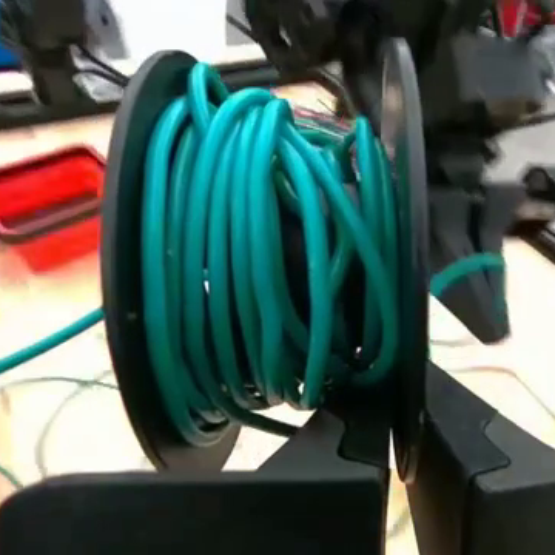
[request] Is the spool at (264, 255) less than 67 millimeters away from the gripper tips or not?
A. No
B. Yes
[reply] B. Yes
